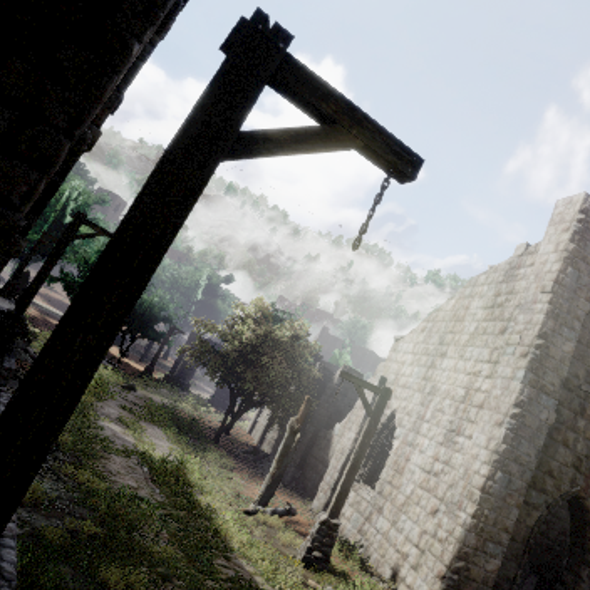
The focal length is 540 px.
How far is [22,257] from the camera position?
5472cm

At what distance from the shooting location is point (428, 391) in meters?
19.2

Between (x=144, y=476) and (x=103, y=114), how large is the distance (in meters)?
10.8

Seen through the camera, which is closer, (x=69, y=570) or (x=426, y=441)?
(x=69, y=570)

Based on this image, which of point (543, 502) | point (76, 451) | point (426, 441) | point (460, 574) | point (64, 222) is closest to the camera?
point (460, 574)

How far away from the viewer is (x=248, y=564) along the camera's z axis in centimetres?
1229

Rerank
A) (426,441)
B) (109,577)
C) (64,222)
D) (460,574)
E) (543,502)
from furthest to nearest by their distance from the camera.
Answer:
(64,222)
(426,441)
(543,502)
(460,574)
(109,577)

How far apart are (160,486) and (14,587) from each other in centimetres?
1035

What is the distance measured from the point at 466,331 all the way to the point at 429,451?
4.31 metres

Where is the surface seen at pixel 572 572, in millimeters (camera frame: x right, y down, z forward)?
(7752, 7683, 14425)

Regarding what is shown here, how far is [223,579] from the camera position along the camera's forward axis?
1083 cm

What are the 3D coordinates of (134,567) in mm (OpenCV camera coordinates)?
(-2468, 4370, 9530)

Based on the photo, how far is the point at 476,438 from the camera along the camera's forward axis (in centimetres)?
1461

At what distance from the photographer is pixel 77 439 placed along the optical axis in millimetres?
17249

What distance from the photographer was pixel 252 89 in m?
3.29

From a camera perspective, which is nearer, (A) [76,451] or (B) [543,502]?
(B) [543,502]

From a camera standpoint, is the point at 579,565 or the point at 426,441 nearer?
the point at 579,565

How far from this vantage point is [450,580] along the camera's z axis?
13112 mm

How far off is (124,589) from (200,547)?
2977 millimetres

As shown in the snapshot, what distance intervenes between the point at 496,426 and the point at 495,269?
256 inches

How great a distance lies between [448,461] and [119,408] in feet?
54.1

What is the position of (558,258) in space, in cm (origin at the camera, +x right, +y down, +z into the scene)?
(768, -103, 1450)

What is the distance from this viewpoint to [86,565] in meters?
9.26
